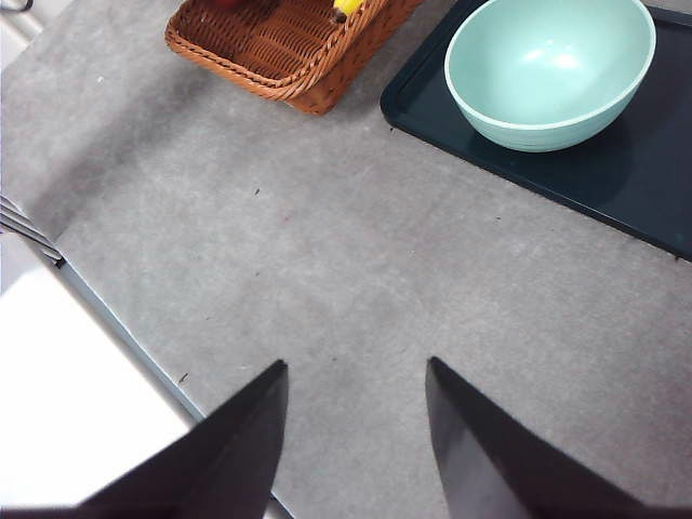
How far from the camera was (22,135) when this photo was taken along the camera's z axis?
564 millimetres

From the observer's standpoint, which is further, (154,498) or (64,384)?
(64,384)

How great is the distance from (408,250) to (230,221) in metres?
0.157

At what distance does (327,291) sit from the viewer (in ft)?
1.126

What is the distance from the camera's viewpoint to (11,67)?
2.116ft

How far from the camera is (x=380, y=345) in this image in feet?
1.029

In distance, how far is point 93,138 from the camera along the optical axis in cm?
51.5

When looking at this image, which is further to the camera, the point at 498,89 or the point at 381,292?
the point at 498,89

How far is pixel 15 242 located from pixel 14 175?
0.330ft

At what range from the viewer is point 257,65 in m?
0.459

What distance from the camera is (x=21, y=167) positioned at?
0.539 meters

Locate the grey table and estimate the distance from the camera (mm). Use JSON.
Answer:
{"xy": [325, 281], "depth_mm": 347}

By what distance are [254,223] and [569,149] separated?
0.238m

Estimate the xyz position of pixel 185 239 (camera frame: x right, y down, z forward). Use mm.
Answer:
(-142, -16, 411)

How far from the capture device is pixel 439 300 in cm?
31.3

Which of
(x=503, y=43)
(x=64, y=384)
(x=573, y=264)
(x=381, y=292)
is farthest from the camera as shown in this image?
(x=64, y=384)

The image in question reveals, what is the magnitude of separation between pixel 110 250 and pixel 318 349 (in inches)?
9.13

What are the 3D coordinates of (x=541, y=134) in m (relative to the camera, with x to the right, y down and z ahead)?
(0.108, -0.071, 0.283)
